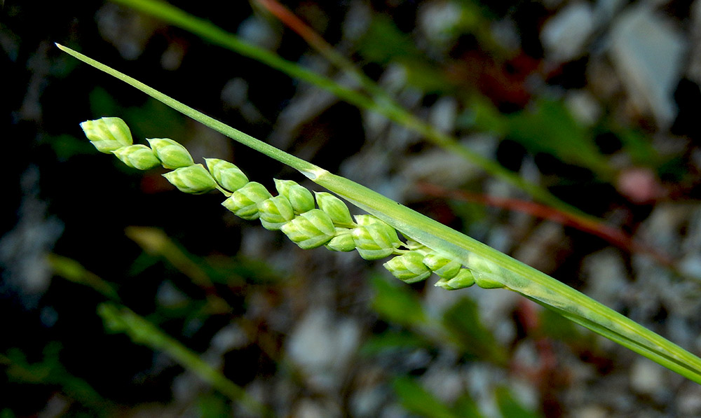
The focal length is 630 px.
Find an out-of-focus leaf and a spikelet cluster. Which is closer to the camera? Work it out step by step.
Out-of-focus leaf: at (557, 136), depth: about 10.2 cm
Spikelet cluster: at (282, 207), depth: about 4.4 cm
Depths: 4.4 < 10.2
Closer: spikelet cluster
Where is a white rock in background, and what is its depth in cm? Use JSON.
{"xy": [648, 59], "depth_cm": 10.8}
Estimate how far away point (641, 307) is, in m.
0.106
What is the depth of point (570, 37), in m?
0.120
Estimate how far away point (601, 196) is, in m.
0.114
